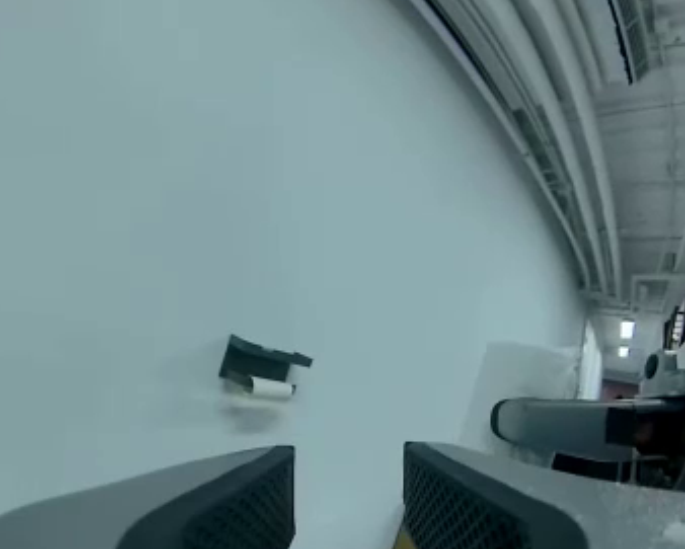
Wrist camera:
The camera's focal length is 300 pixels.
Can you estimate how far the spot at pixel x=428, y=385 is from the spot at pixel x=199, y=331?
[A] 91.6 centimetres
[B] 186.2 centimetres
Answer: A
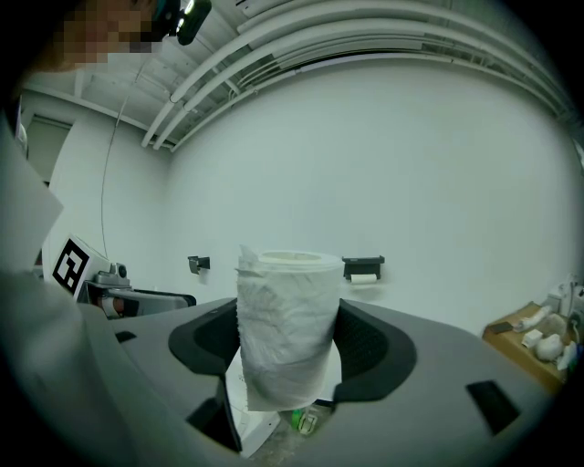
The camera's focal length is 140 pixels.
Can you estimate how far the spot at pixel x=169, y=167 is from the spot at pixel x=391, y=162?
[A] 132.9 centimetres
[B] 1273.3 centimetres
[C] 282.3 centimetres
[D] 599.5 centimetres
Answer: C
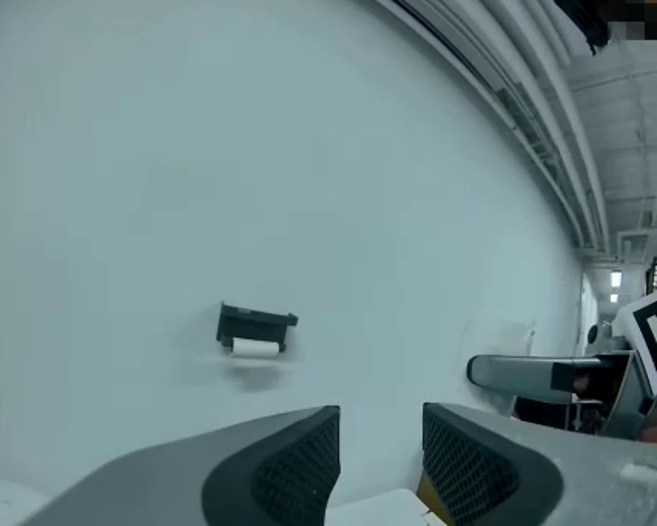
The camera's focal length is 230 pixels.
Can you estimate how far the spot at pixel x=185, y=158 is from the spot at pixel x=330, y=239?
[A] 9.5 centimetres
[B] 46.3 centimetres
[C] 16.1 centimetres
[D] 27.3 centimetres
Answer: B
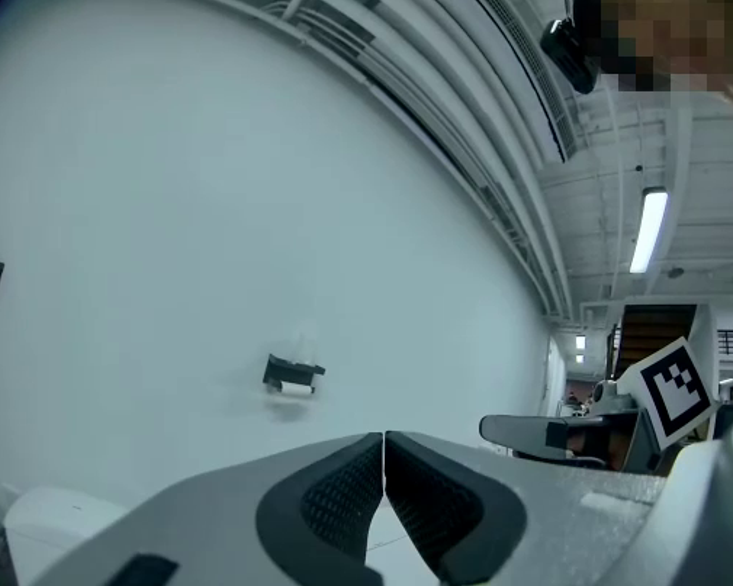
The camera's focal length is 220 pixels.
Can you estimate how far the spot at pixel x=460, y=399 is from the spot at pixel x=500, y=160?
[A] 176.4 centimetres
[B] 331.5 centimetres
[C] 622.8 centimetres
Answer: A
